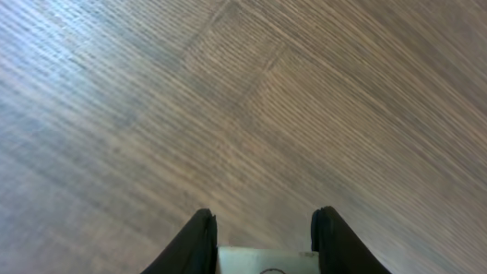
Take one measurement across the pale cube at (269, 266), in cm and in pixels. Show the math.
True size ≈ 2.8 cm
Edges: (216, 266), (318, 266)
Size in the image = 318 - 216 = 102 px
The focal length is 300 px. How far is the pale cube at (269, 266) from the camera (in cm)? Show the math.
Depth = focal length · true size / size in the image = 300 · 2.8 / 102 = 8.2 cm
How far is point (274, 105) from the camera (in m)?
0.154
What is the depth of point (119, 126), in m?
0.132
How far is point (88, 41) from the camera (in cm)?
13.2
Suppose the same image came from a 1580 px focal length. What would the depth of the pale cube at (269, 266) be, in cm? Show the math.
Depth = focal length · true size / size in the image = 1580 · 2.8 / 102 = 43.4 cm
